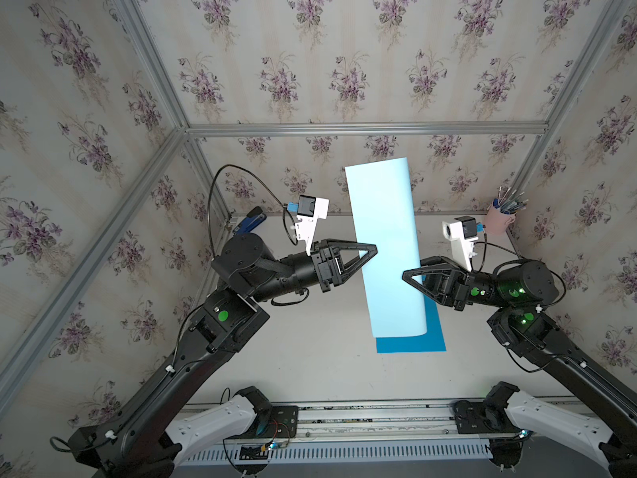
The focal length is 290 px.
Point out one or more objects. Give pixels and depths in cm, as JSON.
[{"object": "aluminium mounting rail", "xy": [432, 422], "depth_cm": 76.2}, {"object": "blue black stapler", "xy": [253, 219], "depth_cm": 116.3}, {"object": "pens in cup", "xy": [508, 202], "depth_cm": 113.1}]
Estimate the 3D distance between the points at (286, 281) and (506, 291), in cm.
34.4
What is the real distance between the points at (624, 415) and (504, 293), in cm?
22.0
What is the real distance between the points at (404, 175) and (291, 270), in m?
0.224
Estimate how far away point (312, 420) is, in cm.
76.1
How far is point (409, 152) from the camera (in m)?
1.076
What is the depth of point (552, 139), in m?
0.984
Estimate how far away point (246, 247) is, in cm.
38.4
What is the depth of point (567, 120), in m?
0.926
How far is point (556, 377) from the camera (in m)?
0.473
